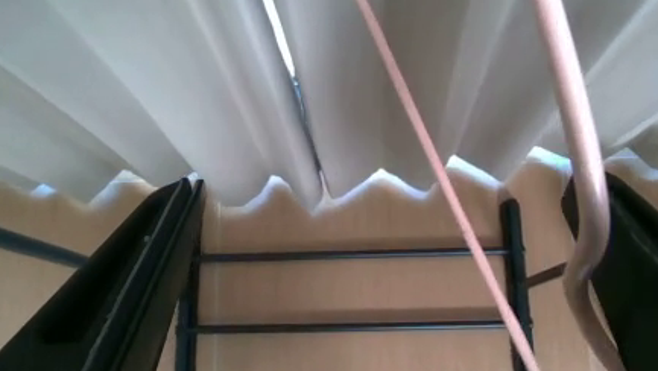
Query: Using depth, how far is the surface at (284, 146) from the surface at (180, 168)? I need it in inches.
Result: 11.0
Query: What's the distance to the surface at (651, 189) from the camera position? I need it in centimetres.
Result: 116.1
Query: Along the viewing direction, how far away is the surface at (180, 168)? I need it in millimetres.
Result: 1063
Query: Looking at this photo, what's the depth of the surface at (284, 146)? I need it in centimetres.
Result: 91.4
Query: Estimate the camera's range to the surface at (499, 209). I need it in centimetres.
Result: 117.8
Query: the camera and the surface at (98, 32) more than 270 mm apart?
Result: yes
